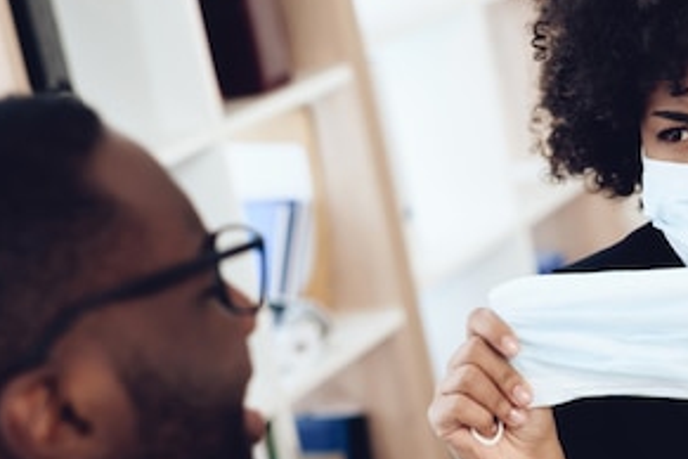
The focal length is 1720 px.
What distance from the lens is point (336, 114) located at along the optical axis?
2.75 meters

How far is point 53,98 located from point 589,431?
82 cm

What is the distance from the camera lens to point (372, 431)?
2.89 meters

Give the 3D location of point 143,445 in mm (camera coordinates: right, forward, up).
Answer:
(-118, 1017, -127)

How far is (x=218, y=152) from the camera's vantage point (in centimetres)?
244

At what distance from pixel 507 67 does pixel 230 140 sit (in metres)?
1.03

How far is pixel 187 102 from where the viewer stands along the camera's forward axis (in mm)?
2456

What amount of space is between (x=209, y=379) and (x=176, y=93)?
146 cm

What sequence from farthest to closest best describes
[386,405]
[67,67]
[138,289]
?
[386,405]
[67,67]
[138,289]

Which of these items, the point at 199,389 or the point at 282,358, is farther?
the point at 282,358

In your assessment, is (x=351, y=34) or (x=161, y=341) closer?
(x=161, y=341)

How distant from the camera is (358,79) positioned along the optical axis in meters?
2.74

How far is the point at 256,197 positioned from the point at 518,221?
656 mm

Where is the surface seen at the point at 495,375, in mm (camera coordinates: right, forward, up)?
(135, 1532, -130)

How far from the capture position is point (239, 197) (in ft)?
8.88

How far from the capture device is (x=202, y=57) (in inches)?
96.1

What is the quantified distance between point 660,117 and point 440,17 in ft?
4.85

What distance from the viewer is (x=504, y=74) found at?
357 cm

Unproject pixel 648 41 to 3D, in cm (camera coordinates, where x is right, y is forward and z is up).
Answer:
(30, 168, 18)

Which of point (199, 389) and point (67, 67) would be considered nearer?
point (199, 389)

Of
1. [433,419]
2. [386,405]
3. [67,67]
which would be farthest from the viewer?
[386,405]

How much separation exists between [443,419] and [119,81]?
1116 millimetres

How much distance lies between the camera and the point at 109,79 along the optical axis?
2.49 metres
